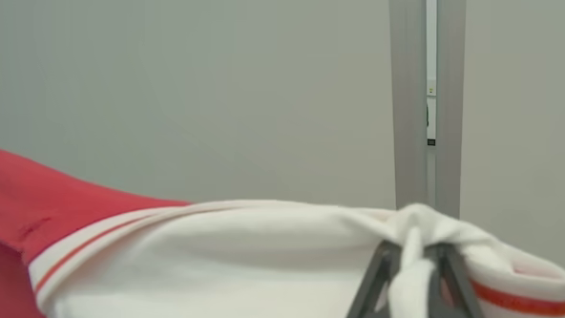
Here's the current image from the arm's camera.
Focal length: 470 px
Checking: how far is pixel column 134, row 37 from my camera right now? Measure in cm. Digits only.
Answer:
70.1
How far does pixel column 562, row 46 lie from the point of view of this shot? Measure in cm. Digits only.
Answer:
43.1
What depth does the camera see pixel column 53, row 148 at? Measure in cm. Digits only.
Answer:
84.7
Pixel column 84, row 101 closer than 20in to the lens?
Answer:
no
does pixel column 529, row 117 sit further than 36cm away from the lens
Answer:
yes
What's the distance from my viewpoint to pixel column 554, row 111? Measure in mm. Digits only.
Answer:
451
